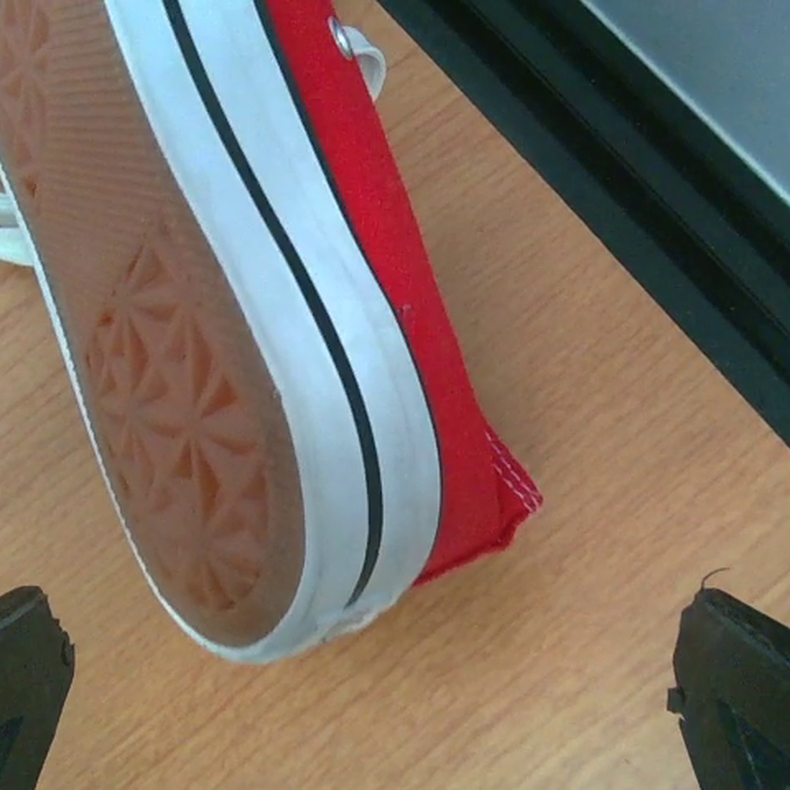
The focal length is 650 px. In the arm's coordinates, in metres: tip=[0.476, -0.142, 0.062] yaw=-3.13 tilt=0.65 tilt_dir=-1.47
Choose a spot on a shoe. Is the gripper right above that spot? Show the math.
Shoe: at (302, 460)
Going straight down, the gripper lands at: (366, 622)
Error right in the image ≈ -0.008 m
Error up in the image ≈ 0.022 m
Image right, in the arm's axes = (cos(yaw), sin(yaw)) = (cos(-3.13), sin(-3.13)) = (-1.000, -0.012)
Image up, in the arm's axes = (-sin(yaw), cos(yaw)) = (0.012, -1.000)
Move = error right × image right + error up × image up = -0.008 × (-1.000, -0.012) + 0.022 × (0.012, -1.000) = (0.008, -0.022) m
Goal = tip + move = (0.476, -0.142) + (0.008, -0.022) = (0.484, -0.164) m
Length of the move = √(0.008² + (-0.022)²) = 0.023 m
Lined up (within 0.02 m)? 0.023 ≥ 0.02, so no
